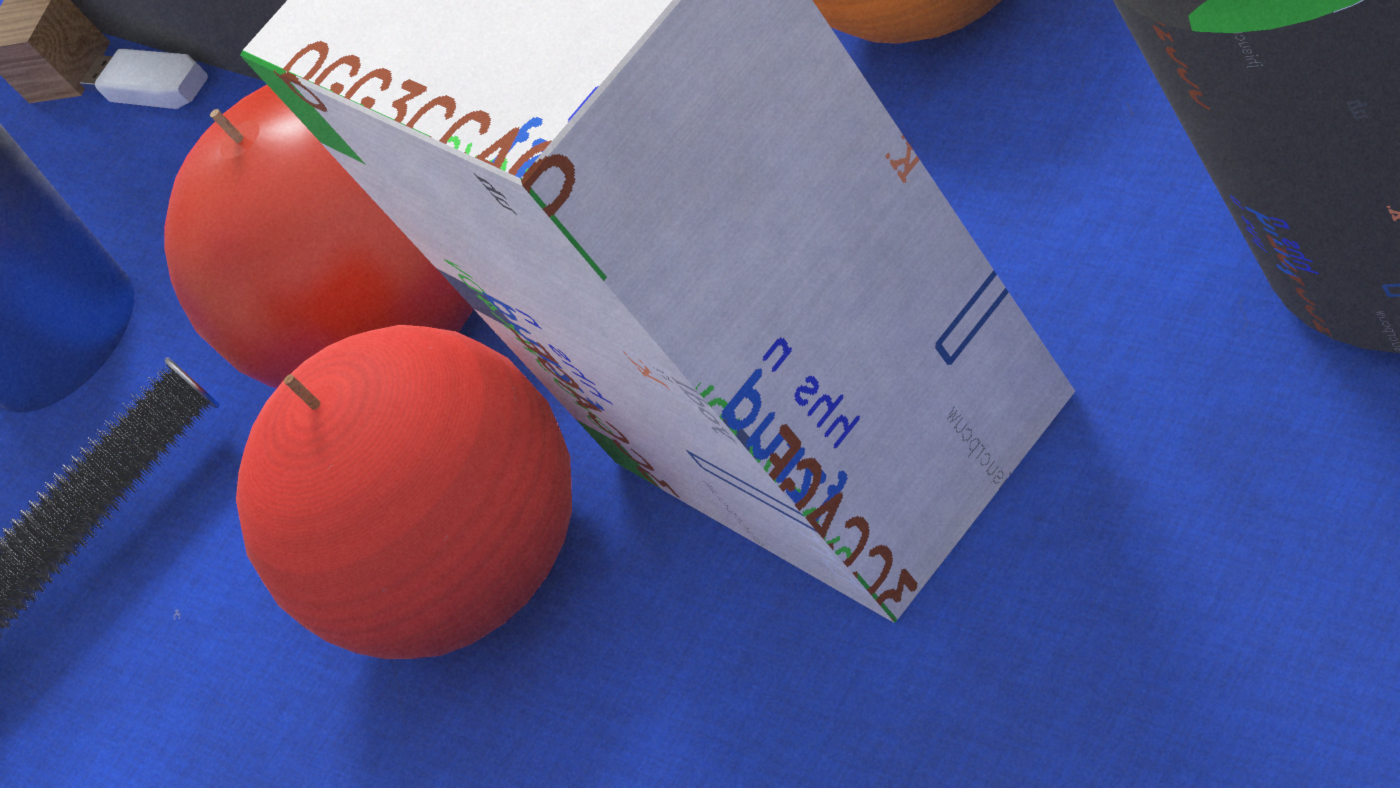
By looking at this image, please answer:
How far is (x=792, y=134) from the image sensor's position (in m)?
0.464

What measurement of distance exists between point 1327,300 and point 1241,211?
0.025 metres

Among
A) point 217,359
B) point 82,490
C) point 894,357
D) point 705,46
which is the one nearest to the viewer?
point 705,46

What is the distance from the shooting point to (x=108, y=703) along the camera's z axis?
0.641m

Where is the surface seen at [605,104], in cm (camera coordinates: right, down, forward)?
(-1.6, -5.0, 43.4)

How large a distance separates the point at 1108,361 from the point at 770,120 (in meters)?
0.120

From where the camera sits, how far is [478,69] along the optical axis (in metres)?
0.454

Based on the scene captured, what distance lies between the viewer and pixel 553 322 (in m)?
0.508

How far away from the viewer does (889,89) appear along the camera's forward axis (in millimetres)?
630

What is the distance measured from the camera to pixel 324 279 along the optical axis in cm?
60.5

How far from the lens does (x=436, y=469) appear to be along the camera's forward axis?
1.772ft

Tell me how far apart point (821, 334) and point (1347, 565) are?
0.362 ft

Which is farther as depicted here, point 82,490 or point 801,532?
point 82,490

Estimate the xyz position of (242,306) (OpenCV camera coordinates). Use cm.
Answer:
(-11.2, -2.1, 61.1)

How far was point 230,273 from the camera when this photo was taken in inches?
23.99

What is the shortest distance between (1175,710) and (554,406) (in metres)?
0.198

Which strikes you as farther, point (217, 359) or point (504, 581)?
point (217, 359)
